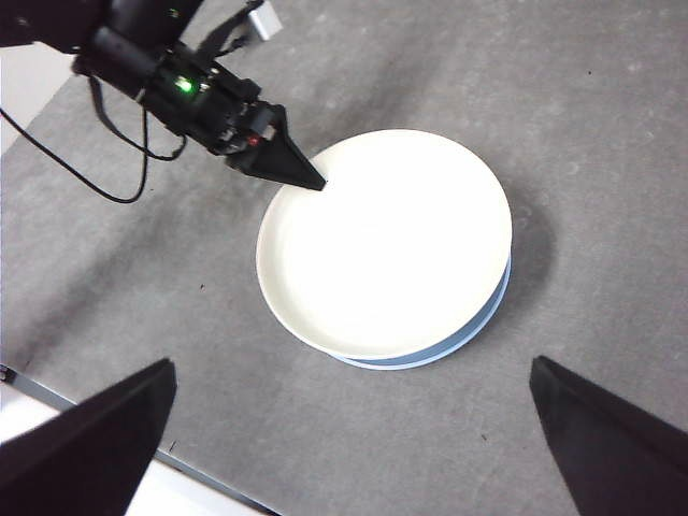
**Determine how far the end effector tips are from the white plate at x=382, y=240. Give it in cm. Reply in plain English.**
About 29 centimetres.

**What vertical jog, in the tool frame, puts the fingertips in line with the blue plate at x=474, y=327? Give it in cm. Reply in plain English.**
You'd move 11 centimetres down.

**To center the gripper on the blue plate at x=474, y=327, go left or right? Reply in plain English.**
Right, no doubt.

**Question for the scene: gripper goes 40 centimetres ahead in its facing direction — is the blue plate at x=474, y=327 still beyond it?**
No

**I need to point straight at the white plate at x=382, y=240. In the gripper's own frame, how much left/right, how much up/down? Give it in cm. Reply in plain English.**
You'd move 2 centimetres right and 6 centimetres down.

